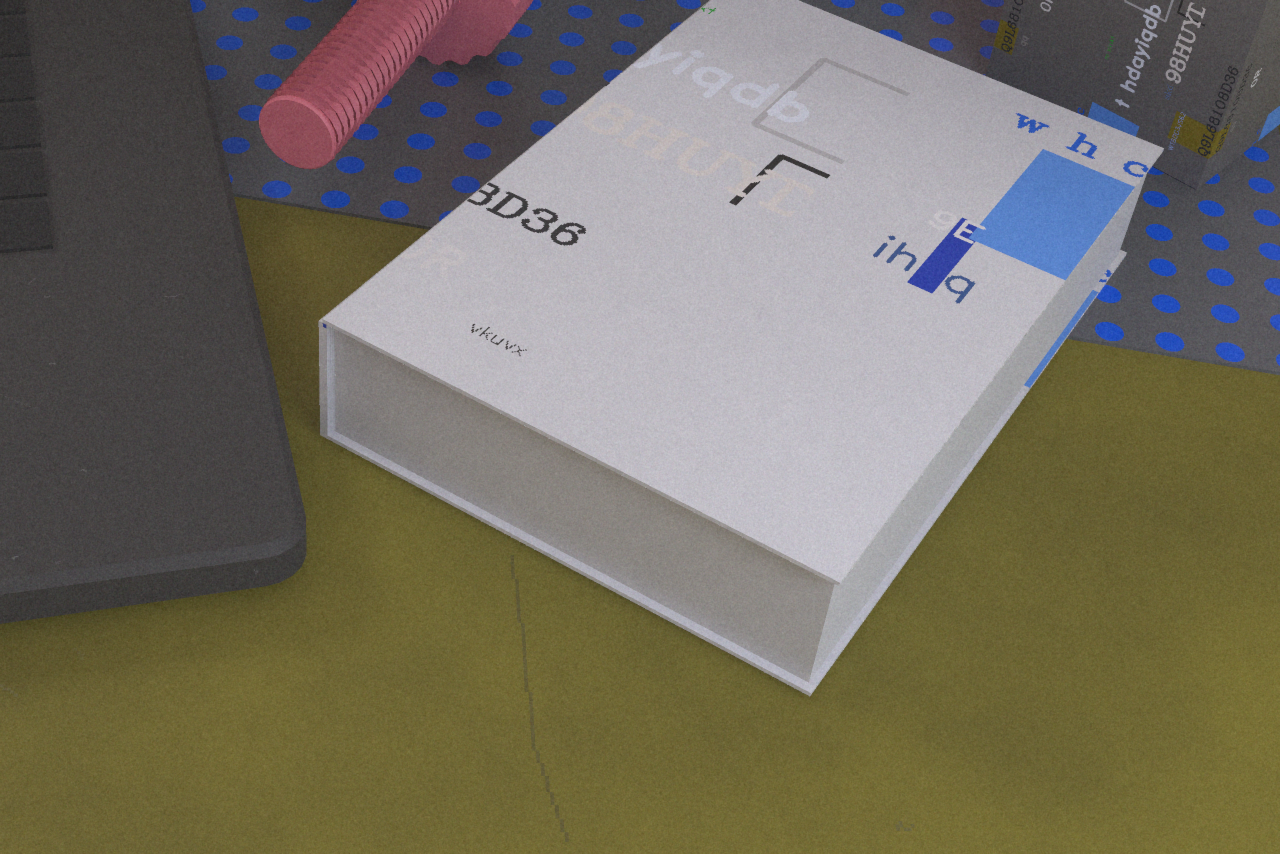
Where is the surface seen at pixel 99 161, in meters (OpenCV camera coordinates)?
(-0.125, -0.061, 0.445)

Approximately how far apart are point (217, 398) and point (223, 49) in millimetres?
147

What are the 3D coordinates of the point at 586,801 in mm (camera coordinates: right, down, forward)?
(-10, 67, 347)

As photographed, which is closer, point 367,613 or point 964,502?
point 367,613

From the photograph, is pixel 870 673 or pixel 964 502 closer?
pixel 870 673

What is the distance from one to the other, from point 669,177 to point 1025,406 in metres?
0.096

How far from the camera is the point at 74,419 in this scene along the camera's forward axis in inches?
15.13

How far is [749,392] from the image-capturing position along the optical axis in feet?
1.247

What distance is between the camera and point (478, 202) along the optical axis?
0.415m

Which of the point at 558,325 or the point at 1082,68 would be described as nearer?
the point at 558,325

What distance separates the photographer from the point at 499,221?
0.411 metres

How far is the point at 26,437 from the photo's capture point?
0.379 meters

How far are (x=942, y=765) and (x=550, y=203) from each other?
0.146 meters

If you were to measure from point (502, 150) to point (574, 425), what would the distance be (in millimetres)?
138

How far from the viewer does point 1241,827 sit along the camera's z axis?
35.8cm

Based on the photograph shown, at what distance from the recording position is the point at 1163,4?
0.484 m

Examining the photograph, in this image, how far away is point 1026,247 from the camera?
0.424 metres

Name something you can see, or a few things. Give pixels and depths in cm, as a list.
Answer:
- book (740, 321): 39.6 cm
